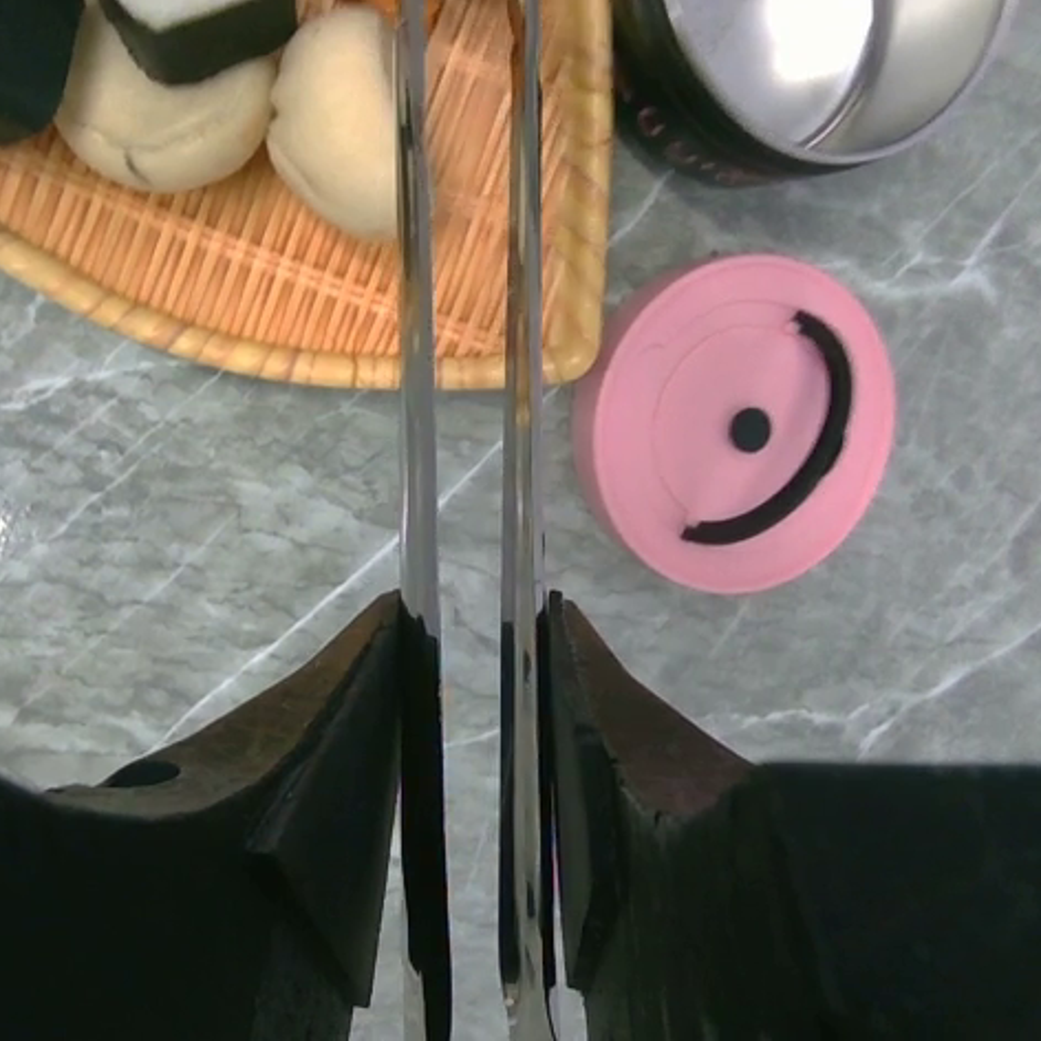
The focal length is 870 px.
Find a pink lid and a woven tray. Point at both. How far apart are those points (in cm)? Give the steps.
Pink lid: at (737, 402), depth: about 30.9 cm
Woven tray: at (221, 274), depth: about 25.5 cm
Offset across the image: about 16.9 cm
Depth offset = 30.9 - 25.5 = 5.4 cm
Straight-line distance = sqrt(offset across the image^2 + depth offset^2) = sqrt(16.9^2 + 5.4^2) = 17.7 cm
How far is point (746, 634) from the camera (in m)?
0.351
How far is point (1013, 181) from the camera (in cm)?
34.3
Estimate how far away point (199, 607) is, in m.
0.288
